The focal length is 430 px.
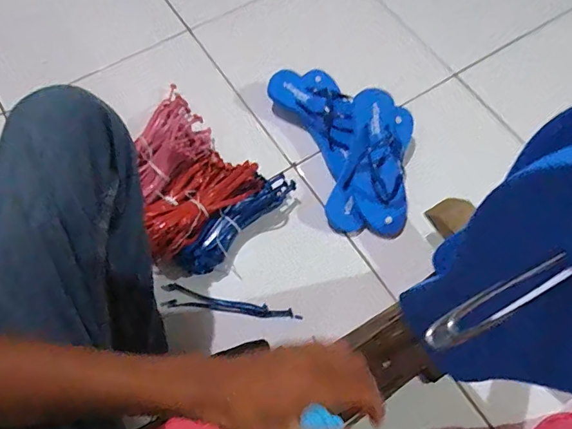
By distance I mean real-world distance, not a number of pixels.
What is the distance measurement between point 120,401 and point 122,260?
0.156 metres

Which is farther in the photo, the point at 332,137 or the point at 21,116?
the point at 332,137

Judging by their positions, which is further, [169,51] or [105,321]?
[169,51]

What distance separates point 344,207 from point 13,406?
52.5cm

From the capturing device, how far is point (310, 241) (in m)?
0.725

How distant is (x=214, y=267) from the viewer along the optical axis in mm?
688

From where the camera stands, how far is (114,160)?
431mm

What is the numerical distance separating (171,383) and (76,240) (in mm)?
168

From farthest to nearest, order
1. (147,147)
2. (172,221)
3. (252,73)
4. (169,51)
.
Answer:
(252,73)
(169,51)
(147,147)
(172,221)

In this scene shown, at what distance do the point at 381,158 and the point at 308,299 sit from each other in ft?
0.868

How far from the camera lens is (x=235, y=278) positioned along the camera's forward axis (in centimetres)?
68.8

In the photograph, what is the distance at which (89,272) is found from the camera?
0.415 m

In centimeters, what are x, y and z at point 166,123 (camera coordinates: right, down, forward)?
(-20.7, -15.8, 74.0)

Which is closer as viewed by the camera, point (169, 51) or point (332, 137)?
point (332, 137)

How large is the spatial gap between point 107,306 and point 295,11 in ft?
2.980

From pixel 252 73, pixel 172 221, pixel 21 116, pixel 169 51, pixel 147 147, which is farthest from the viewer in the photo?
pixel 252 73

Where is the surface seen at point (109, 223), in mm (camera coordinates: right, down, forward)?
(-177, 9, 429)

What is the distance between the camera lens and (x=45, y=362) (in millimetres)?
325

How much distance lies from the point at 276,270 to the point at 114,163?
0.343 m

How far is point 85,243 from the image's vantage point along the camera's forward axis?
412 mm

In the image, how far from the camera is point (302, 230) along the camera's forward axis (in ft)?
2.403

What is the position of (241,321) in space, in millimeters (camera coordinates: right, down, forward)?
(-69, 168, 673)

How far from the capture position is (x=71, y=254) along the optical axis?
0.406 meters
